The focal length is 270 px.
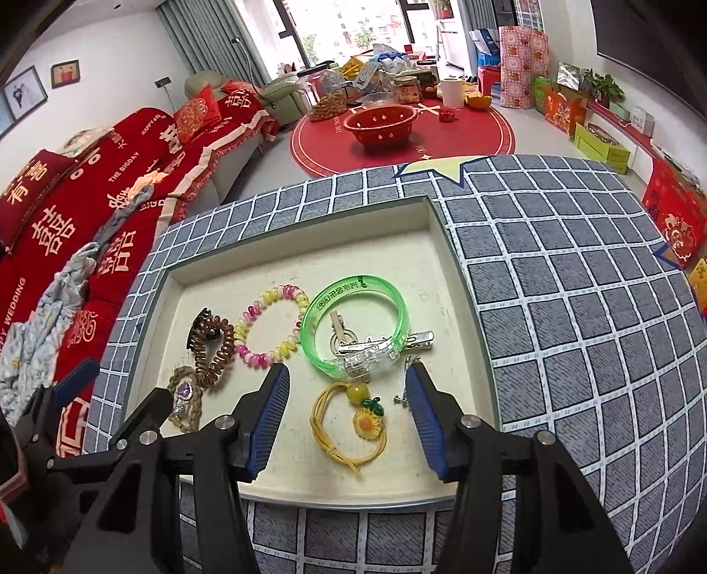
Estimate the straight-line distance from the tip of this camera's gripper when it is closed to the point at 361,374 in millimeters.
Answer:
35

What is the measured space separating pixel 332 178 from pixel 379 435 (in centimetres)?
29.8

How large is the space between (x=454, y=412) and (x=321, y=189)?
30.6 cm

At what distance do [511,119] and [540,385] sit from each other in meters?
2.14

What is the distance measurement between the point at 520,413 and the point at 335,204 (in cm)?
26.5

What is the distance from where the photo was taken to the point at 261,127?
5.686 ft

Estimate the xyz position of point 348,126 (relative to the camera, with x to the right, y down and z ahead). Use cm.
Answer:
(0.6, -40.6, 53.6)

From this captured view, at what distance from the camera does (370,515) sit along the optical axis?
12.3cm

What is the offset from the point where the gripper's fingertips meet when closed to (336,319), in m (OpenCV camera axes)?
(-0.008, -0.024, 0.064)

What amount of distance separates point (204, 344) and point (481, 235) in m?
0.26

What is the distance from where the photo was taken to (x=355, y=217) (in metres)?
0.22

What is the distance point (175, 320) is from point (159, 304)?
0.03 meters

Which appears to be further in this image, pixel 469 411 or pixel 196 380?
pixel 196 380

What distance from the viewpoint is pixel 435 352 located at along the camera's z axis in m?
0.17

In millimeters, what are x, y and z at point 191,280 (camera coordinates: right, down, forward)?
(-179, -24, 278)

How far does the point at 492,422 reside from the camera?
0.11 m

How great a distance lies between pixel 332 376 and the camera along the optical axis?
0.17m

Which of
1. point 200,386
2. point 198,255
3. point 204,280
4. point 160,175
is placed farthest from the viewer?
point 160,175

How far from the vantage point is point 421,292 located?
196 mm

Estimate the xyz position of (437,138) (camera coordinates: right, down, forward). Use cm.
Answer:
(22.2, -39.6, 54.8)

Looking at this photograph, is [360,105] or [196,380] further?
[360,105]

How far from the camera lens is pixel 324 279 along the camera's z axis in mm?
227

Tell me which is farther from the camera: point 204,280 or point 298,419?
point 204,280

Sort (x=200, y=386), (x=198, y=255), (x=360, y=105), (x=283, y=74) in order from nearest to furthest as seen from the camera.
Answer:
(x=200, y=386) → (x=198, y=255) → (x=360, y=105) → (x=283, y=74)

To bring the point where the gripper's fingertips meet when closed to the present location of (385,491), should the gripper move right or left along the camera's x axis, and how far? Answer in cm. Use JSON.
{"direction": "right", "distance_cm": 2.2}

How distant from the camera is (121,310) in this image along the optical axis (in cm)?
31.9

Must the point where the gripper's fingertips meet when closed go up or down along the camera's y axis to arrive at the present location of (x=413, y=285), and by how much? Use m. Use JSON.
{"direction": "up", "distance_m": 0.048}
